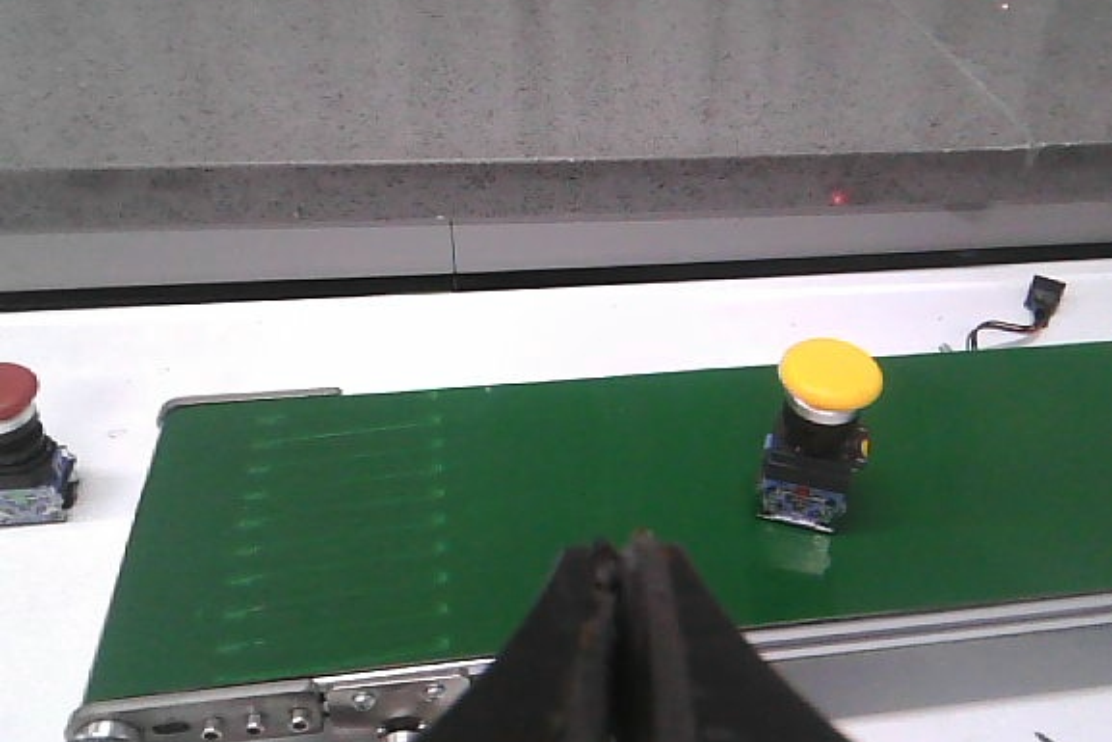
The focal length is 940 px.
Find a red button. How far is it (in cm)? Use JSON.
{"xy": [20, 384], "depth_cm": 42.4}
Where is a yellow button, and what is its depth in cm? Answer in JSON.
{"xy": [829, 374], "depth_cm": 35.0}
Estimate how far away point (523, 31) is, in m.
0.71
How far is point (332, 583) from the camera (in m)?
0.36
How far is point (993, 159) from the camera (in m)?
0.61
